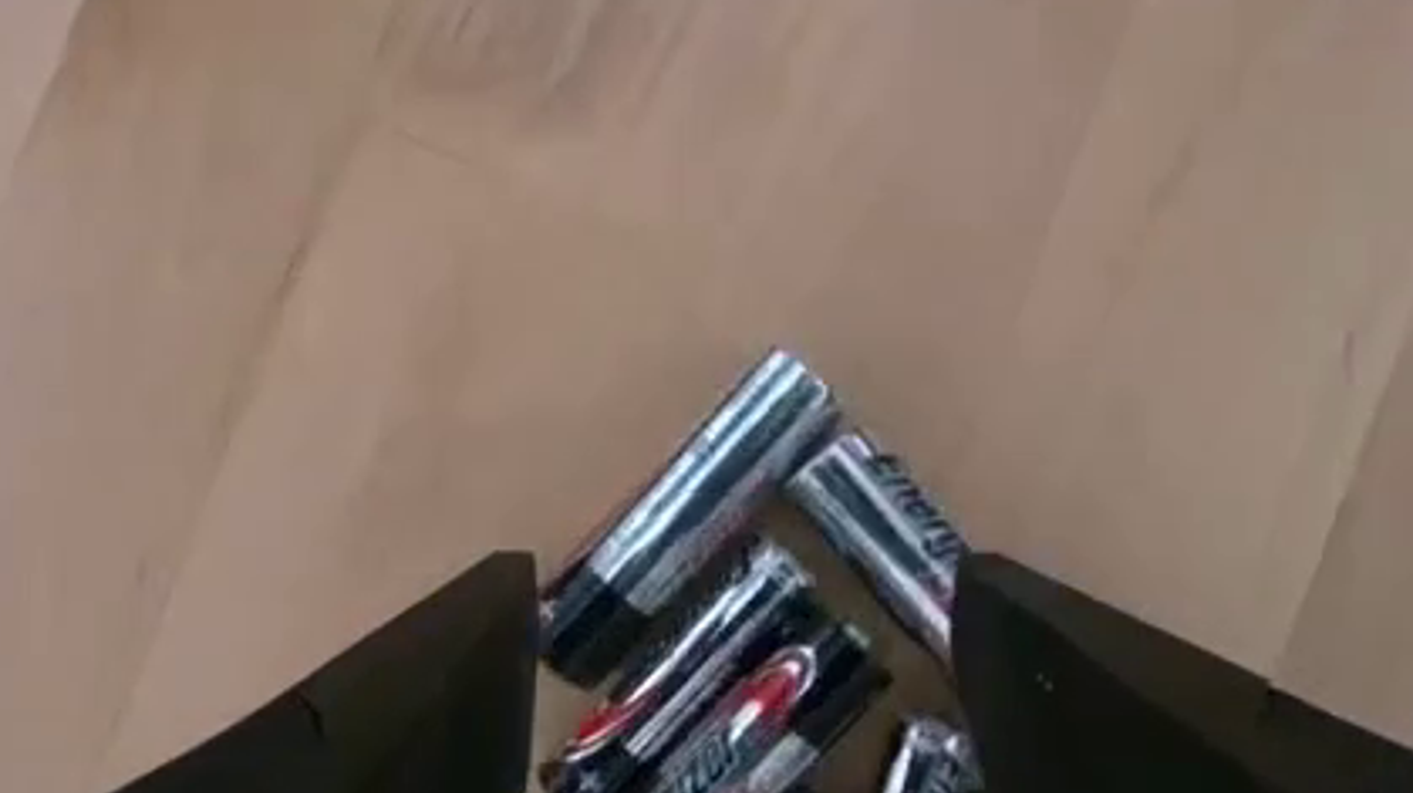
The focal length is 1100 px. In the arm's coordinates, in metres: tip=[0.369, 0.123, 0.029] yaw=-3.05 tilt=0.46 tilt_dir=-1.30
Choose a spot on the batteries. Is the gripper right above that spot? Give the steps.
Batteries: at (730, 703)
Where the gripper would land: (772, 583)
Offset right in the image: about -0.005 m
Offset up in the image: about -0.016 m
Image right, in the arm's axes = (cos(yaw), sin(yaw)) = (cos(-3.05), sin(-3.05)) = (-0.996, -0.091)
Image up, in the arm's axes = (-sin(yaw), cos(yaw)) = (0.091, -0.996)
Move = offset right * image right + offset up * image up = -0.005 * (-0.996, -0.091) + (-0.016) * (0.091, -0.996) = (0.004, 0.016) m
Goal = tip + move = (0.369, 0.123) + (0.004, 0.016) = (0.373, 0.139) m
Length of the move = sqrt(0.004^2 + 0.016^2) = 0.016 m
Lined up (within 0.02 m)? 0.016 < 0.02, so yes
